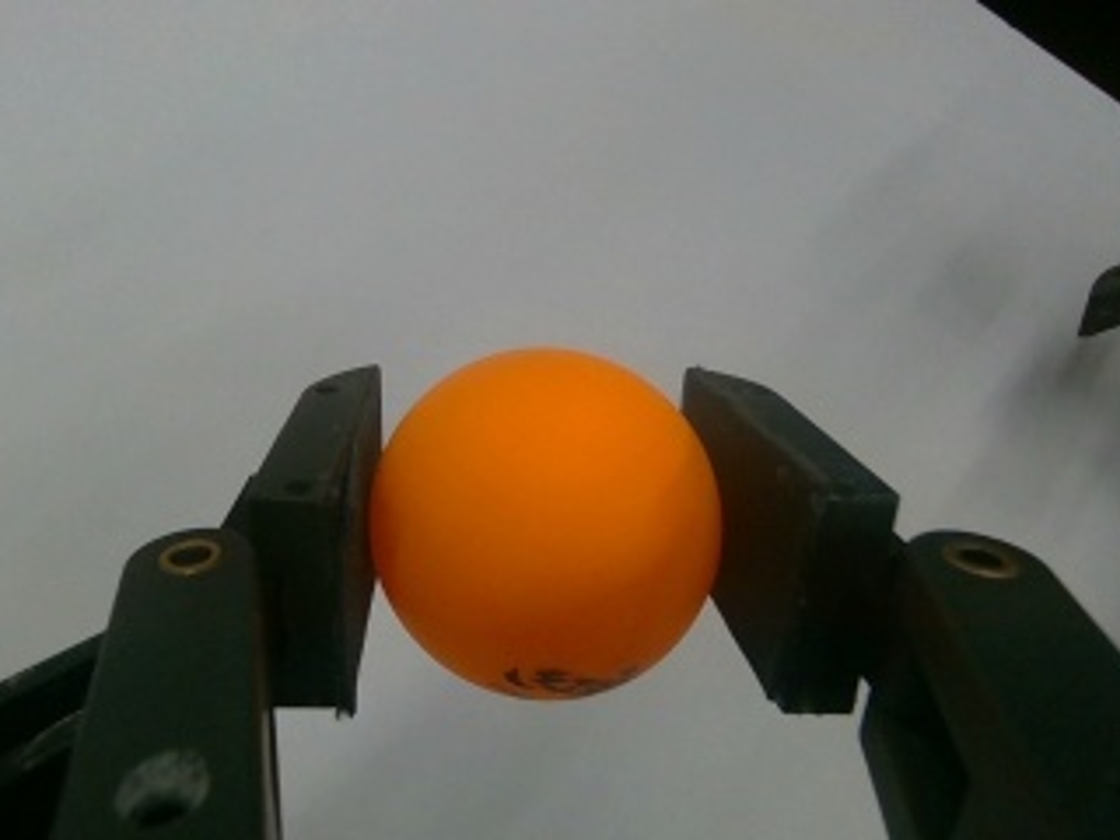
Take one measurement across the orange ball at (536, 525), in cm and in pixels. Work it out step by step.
Physical span ≈ 4.0 cm
Edges: (372, 525), (719, 525)
Span in the image = 719 - 372 = 347 px
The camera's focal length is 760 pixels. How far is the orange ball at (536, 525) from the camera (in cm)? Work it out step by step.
Depth = focal length × physical span / span in the image = 760 × 4.0 / 347 = 8.8 cm
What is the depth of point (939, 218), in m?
0.319
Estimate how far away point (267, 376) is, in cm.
22.0
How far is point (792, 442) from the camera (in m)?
0.082
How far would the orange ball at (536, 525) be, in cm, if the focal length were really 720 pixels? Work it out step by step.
Depth = focal length × physical span / span in the image = 720 × 4.0 / 347 = 8.3 cm
